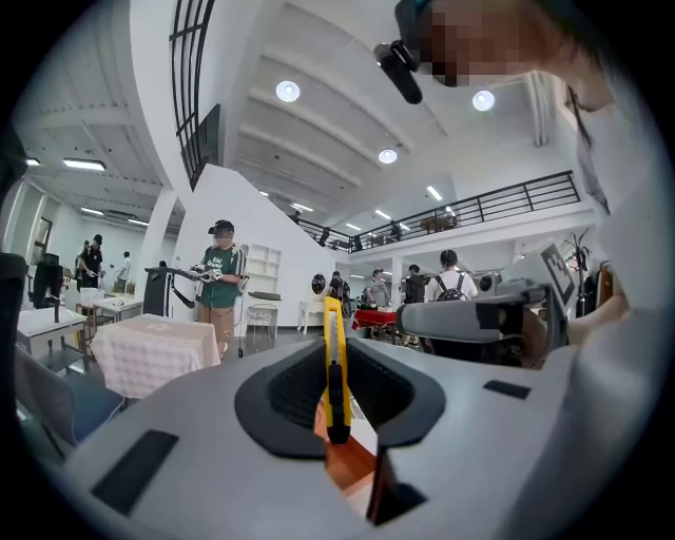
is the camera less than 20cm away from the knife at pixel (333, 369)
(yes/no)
Yes

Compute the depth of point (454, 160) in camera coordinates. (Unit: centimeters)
Around 360.5cm.

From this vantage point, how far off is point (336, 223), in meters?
7.916m from the camera.

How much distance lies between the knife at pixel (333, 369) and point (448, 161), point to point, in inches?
233.7in or so.

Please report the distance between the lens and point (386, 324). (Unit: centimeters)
I'd say 244.7cm.

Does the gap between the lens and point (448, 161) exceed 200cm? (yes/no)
Yes

